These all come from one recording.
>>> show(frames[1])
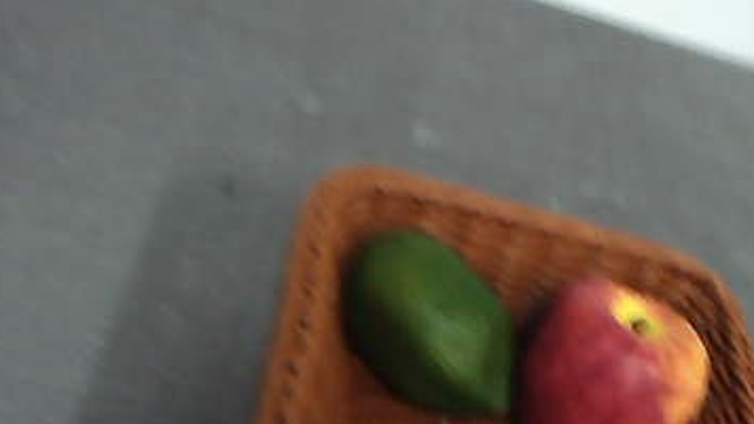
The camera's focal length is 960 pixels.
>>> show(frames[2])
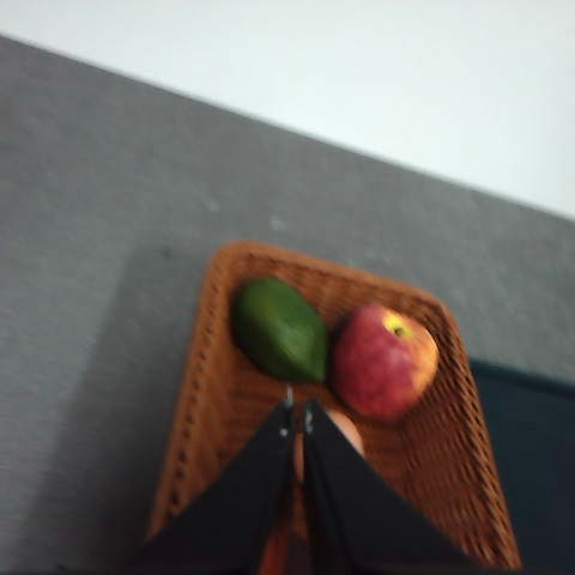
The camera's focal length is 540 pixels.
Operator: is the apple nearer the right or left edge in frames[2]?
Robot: right
